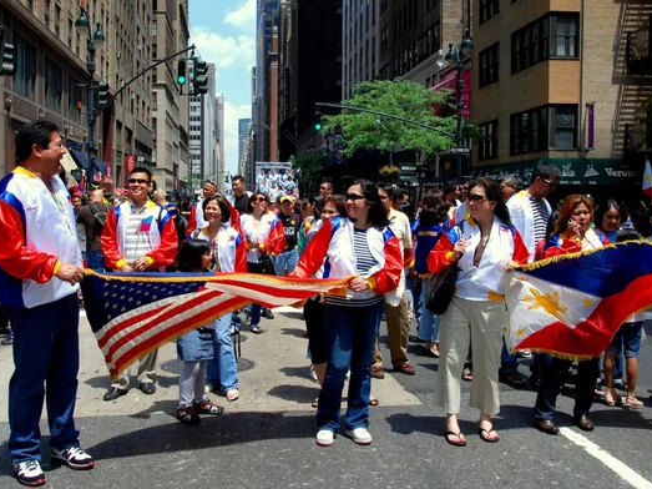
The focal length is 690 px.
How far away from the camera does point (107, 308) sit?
4836 millimetres

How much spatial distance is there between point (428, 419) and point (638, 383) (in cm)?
291

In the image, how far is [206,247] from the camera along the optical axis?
5669mm

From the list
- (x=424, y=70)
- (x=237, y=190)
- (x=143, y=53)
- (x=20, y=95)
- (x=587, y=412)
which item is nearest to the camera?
(x=587, y=412)

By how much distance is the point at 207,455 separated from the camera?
15.9ft

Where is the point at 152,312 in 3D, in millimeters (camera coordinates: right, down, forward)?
(-1229, 482, 4860)

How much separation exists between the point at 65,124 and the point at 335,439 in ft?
119

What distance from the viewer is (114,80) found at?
176ft

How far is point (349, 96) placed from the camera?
74174 millimetres

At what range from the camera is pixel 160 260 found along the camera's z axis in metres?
6.34

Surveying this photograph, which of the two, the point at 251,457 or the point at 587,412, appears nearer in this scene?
the point at 251,457

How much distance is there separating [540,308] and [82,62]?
1577 inches

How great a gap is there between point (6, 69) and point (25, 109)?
14688mm

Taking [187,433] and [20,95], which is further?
[20,95]

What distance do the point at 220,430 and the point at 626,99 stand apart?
28.7m

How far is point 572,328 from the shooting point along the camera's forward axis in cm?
540

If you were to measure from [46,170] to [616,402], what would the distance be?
5.26 metres

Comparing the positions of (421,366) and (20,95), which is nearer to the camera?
(421,366)

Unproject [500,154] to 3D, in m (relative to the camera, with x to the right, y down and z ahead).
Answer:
(8.37, -4.34, 33.16)

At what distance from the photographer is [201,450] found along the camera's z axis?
495 centimetres

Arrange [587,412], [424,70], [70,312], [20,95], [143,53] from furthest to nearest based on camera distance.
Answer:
[143,53], [424,70], [20,95], [587,412], [70,312]

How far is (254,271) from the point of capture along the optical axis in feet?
32.8

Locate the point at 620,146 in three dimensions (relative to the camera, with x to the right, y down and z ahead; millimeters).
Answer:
(12546, -4173, 29557)
